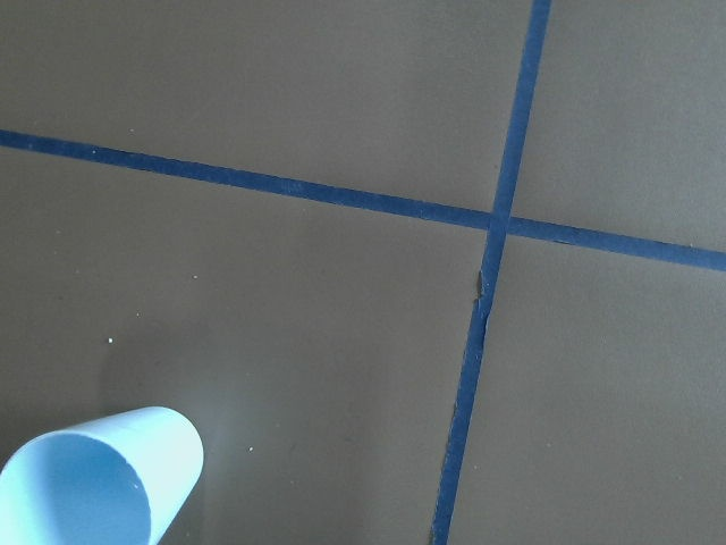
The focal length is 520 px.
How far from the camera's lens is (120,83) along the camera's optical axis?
0.32 meters

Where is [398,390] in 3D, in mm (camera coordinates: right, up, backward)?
(20, -69, -304)

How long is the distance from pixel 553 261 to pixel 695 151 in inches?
3.86

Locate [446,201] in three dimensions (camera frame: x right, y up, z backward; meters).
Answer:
(0.047, 0.040, -0.301)

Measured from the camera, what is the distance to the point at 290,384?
1.016 feet

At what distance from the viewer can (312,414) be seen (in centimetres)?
30.9

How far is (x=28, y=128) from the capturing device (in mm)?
322

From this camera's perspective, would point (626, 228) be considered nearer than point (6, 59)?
Yes

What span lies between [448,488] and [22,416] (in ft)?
0.87

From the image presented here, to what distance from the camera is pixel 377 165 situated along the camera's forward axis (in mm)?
304

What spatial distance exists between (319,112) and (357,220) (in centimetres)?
6.7

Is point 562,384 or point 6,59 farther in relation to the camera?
point 6,59

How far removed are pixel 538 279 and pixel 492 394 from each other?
0.230ft

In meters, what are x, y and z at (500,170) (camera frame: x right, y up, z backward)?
(0.077, 0.057, -0.298)

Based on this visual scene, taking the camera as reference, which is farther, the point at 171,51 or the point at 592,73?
the point at 171,51

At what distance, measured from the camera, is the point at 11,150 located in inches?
12.73

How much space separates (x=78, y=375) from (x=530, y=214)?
0.940 ft

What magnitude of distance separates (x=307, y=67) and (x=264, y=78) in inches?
1.04

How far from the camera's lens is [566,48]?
11.57 inches

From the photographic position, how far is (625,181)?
0.29 metres

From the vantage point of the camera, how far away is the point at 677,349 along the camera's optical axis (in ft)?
0.95
